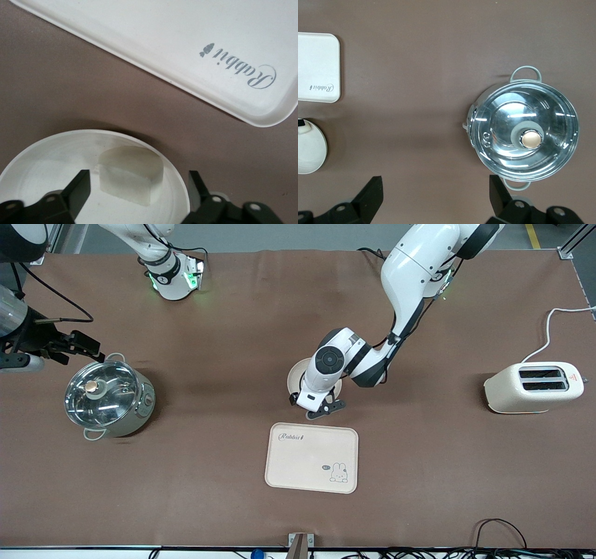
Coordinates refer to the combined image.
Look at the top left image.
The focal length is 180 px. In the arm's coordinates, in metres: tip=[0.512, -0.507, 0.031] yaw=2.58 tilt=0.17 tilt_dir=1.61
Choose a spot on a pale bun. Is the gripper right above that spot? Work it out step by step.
Pale bun: pixel (131, 174)
Where the gripper would land: (139, 182)
Gap right in the image ≈ -0.006 m
Gap up in the image ≈ 0.013 m
Image right, in the arm's axes = (cos(yaw), sin(yaw)) = (cos(2.58), sin(2.58)) = (-0.846, 0.533)
Image up, in the arm's axes = (-sin(yaw), cos(yaw)) = (-0.533, -0.846)
Move = gap right * image right + gap up * image up = -0.006 * (-0.846, 0.533) + 0.013 * (-0.533, -0.846) = (-0.002, -0.014) m
Target = tip + move = (0.512, -0.507) + (-0.002, -0.014) = (0.510, -0.521) m
Distance to move = sqrt((-0.002)^2 + (-0.014)^2) = 0.014 m
Lined up (within 0.02 m)? 0.014 < 0.02, so yes
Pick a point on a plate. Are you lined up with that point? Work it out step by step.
Plate: pixel (51, 177)
Where the gripper would land: (139, 182)
Gap right in the image ≈ -0.090 m
Gap up in the image ≈ -0.006 m (measured in the arm's xy plane; from this camera angle, the point appears above the landing spot)
Image right, in the arm's axes = (cos(yaw), sin(yaw)) = (cos(2.58), sin(2.58)) = (-0.846, 0.533)
Image up, in the arm's axes = (-sin(yaw), cos(yaw)) = (-0.533, -0.846)
Move = gap right * image right + gap up * image up = -0.090 * (-0.846, 0.533) + (-0.006) * (-0.533, -0.846) = (0.079, -0.043) m
Target = tip + move = (0.512, -0.507) + (0.079, -0.043) = (0.591, -0.550) m
Distance to move = sqrt(0.079^2 + (-0.043)^2) = 0.090 m
Lined up (within 0.02 m)? 0.090 >= 0.02, so no
